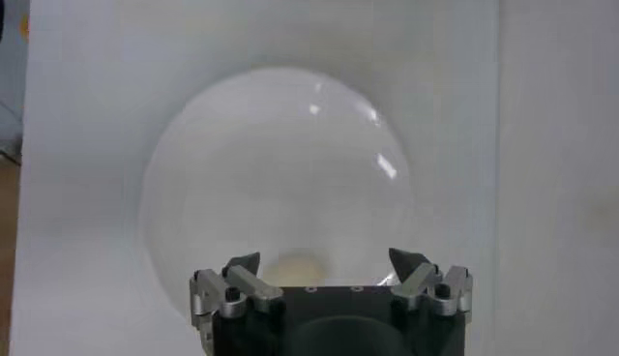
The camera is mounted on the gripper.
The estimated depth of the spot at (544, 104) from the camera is 429 millimetres.
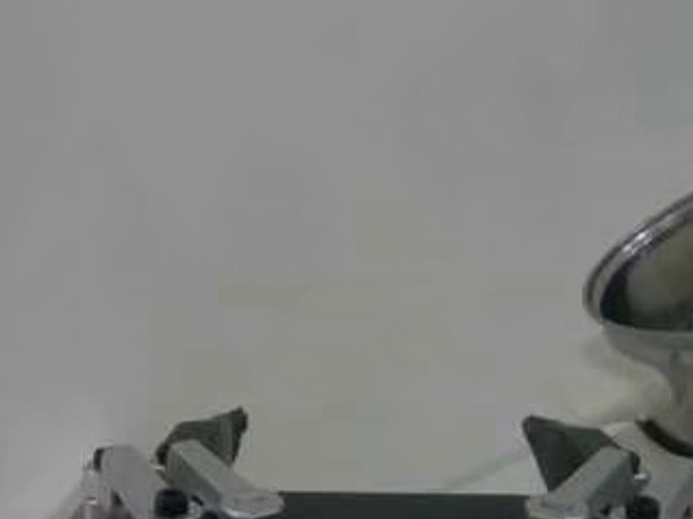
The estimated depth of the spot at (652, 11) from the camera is 670 millimetres.
